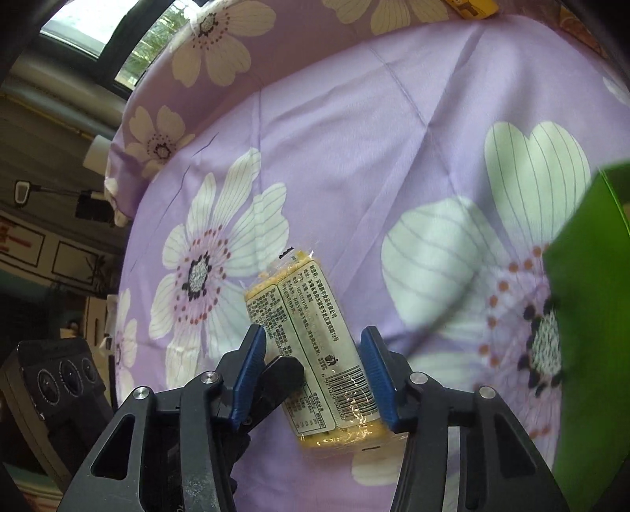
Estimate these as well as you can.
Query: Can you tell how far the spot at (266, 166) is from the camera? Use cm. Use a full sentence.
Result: The estimated depth of the spot at (266, 166) from the camera is 21.2 cm.
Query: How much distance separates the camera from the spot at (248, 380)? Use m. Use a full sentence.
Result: From the viewpoint of this photo, the spot at (248, 380) is 0.082 m away.
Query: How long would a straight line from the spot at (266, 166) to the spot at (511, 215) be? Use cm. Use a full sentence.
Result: The Euclidean distance from the spot at (266, 166) to the spot at (511, 215) measures 20.2 cm.
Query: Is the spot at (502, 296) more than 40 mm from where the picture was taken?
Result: yes
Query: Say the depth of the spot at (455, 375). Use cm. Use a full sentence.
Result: The range from the camera to the spot at (455, 375) is 9.4 cm.
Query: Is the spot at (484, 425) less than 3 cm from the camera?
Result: no
